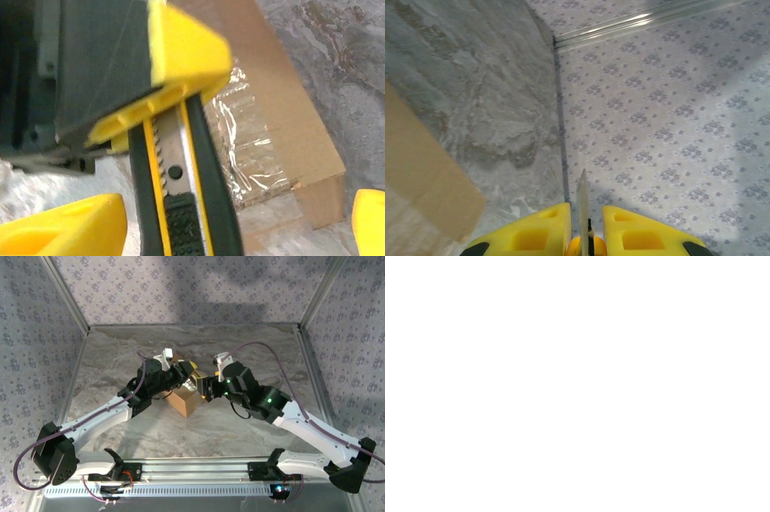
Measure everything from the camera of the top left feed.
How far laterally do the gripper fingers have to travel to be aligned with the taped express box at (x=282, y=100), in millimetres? Right 33 mm
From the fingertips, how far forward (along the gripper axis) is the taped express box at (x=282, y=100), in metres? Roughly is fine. 0.14 m
